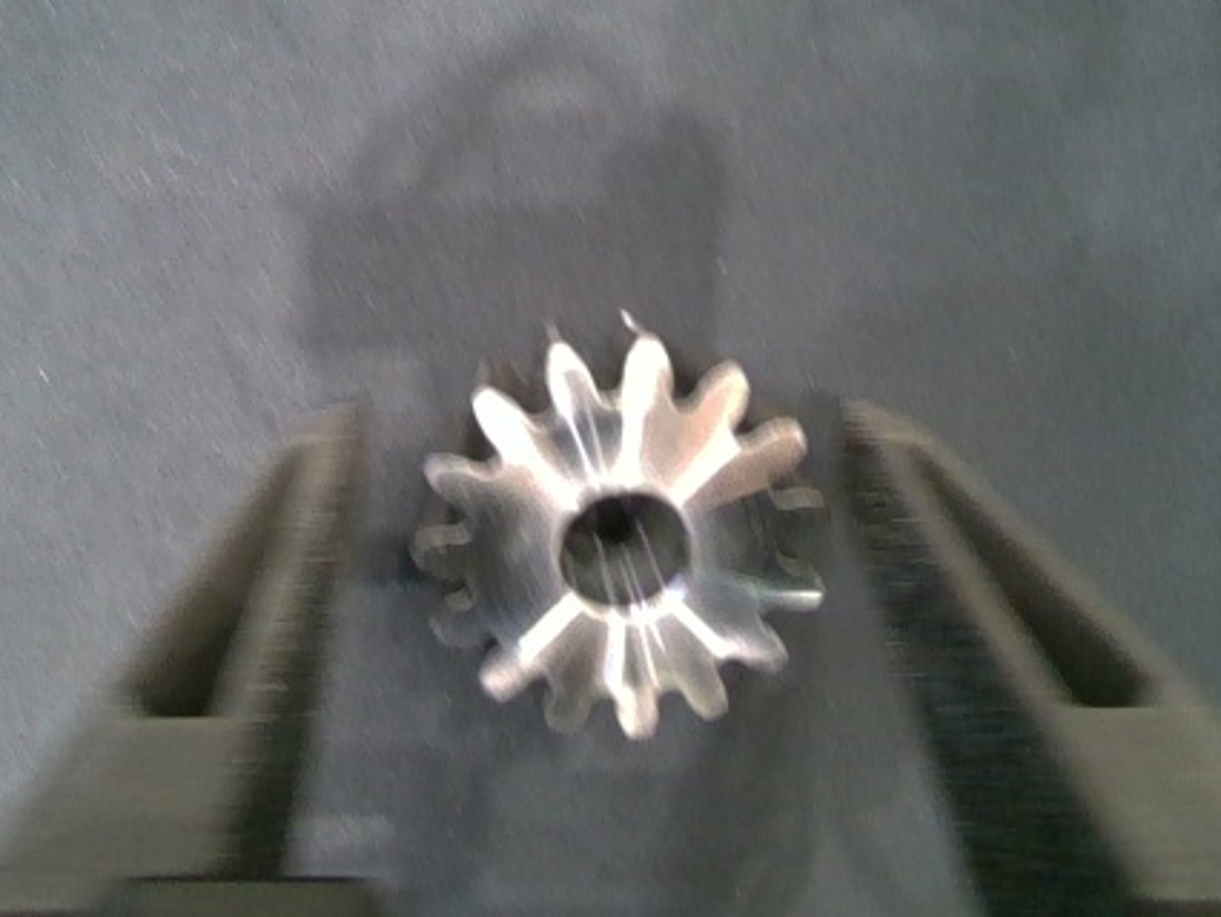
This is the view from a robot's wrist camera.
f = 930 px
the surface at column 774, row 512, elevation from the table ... 1.9 centimetres
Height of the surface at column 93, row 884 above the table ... 8.4 centimetres
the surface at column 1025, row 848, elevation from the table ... 7.2 centimetres
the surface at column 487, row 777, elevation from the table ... 0.0 centimetres
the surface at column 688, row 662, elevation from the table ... 2.4 centimetres
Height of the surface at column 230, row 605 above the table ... 5.4 centimetres
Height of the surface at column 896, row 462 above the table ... 3.8 centimetres
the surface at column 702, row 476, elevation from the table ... 2.0 centimetres
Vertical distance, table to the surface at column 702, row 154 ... 0.0 centimetres
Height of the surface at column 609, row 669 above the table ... 2.4 centimetres
